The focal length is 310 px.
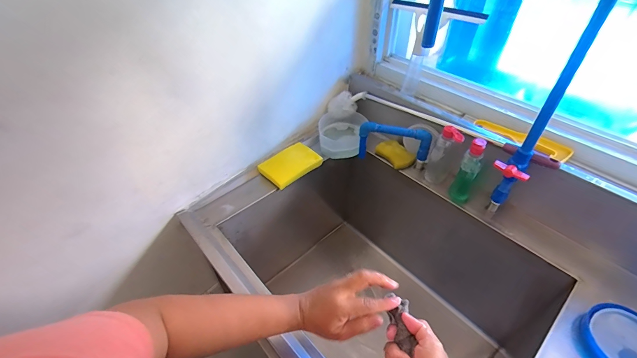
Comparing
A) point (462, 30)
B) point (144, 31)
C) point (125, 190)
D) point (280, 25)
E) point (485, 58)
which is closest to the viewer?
point (144, 31)

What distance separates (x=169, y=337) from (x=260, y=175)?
0.502m

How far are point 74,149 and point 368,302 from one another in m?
0.500

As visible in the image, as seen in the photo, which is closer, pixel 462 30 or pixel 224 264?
pixel 224 264

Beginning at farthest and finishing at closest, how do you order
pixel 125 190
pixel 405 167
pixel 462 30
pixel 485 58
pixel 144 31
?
pixel 485 58 > pixel 462 30 > pixel 405 167 > pixel 125 190 > pixel 144 31

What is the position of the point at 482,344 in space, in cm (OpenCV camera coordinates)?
(46.0, 46.3, 86.5)

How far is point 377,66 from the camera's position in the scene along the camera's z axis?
3.102 ft

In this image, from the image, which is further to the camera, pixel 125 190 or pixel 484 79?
pixel 484 79

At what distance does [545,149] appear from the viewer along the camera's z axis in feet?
2.161

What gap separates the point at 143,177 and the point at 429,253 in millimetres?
1102

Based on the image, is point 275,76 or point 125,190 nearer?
point 125,190

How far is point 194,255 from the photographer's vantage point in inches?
35.04

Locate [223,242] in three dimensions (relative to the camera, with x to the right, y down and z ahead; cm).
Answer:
(-20.3, 13.7, 66.0)

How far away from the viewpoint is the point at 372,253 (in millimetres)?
1090

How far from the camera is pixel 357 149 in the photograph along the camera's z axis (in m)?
0.861

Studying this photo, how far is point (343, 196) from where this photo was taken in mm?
1049

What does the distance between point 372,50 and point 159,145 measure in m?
0.648

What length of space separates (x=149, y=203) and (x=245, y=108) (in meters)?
0.284

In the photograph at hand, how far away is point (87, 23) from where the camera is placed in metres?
0.339

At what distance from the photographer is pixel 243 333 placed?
1.354 feet

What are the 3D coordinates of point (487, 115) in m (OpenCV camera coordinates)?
(0.425, -0.161, 0.777)

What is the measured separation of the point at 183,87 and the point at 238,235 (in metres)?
0.375

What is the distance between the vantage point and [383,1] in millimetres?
814
